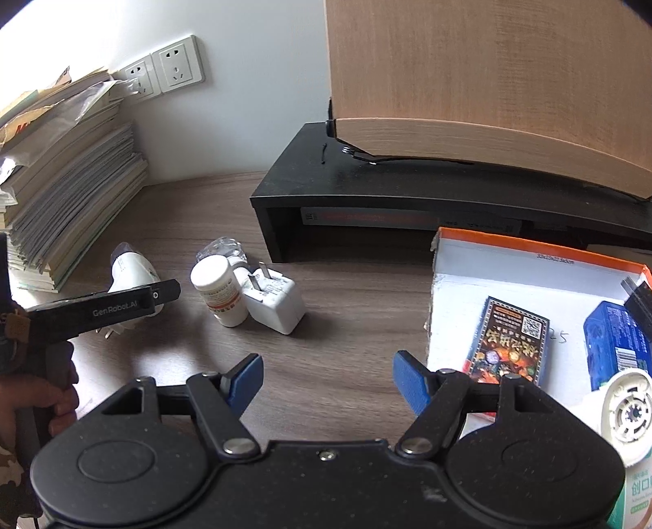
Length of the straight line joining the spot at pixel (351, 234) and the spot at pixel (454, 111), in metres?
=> Roughly 0.161 metres.
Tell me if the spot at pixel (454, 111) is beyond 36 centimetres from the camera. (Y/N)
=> N
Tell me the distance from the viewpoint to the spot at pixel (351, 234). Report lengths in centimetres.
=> About 31.0 centimetres from the camera.
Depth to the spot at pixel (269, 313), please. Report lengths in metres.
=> Around 0.216 metres.
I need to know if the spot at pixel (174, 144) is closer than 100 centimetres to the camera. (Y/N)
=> Y
